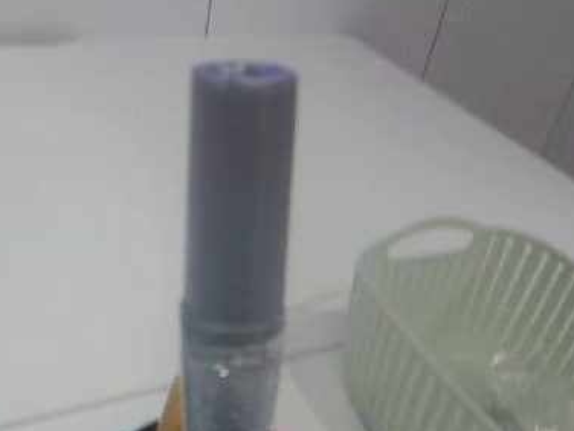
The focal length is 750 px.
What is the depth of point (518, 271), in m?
0.502
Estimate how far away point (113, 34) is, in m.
0.941
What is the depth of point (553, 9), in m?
1.199
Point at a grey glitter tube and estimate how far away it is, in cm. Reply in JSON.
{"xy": [243, 103], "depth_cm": 8.3}
